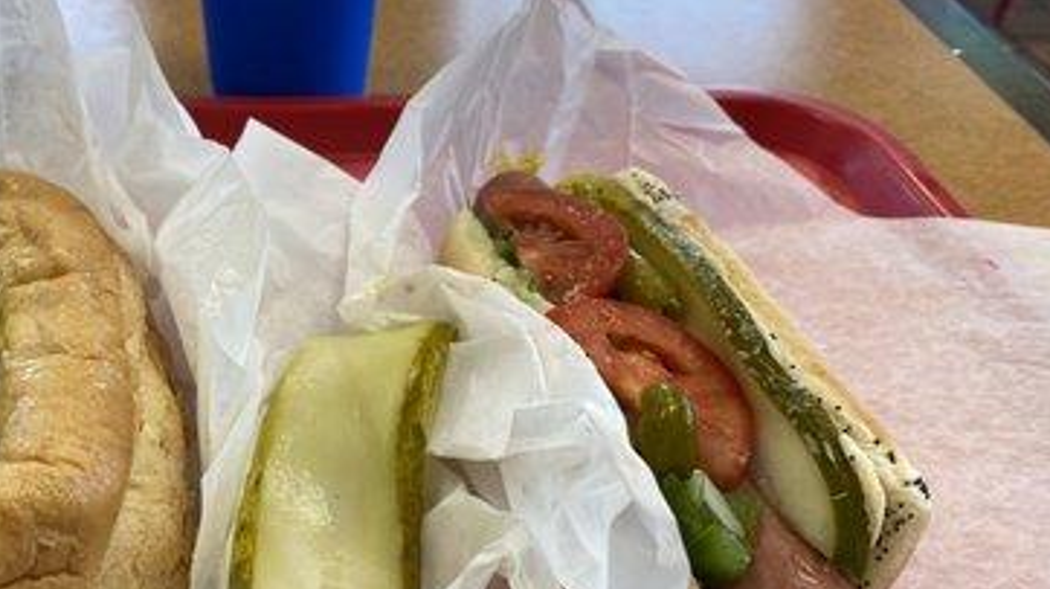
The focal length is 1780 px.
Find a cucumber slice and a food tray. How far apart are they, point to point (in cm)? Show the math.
Cucumber slice: pixel (337, 538), depth ≈ 40.8 cm
Food tray: pixel (758, 114), depth ≈ 60.2 cm
Difference in the image plane ≈ 19.4 cm
Depth difference = 60.2 - 40.8 = 19.4 cm
Straight-line distance = √(difference in the image plane² + depth difference²) = √(19.4² + 19.4²) = 27.4 cm
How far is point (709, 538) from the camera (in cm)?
42.8
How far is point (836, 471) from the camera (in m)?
0.440
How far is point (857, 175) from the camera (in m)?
0.578
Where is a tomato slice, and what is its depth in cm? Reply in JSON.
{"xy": [674, 361], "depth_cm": 48.6}
